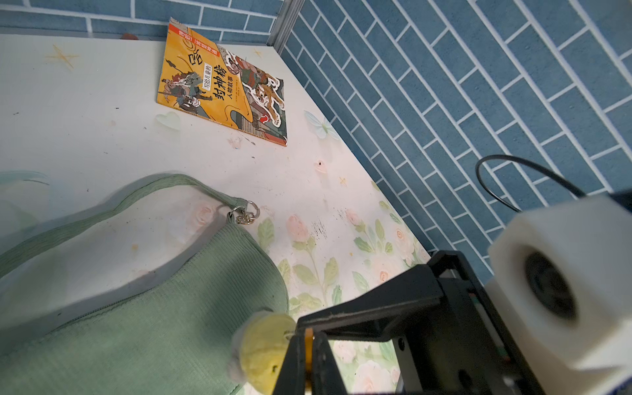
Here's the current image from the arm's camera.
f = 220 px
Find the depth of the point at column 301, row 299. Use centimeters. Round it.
Approximately 34 centimeters.
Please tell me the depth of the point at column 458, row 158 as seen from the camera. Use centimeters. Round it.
I'd say 51 centimeters.
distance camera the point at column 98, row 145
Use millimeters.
Around 272 millimeters.
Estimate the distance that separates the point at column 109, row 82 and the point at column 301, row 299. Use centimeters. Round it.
That's roughly 40 centimeters.
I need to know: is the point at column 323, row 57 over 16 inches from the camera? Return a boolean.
True
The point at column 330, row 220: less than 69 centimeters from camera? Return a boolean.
True
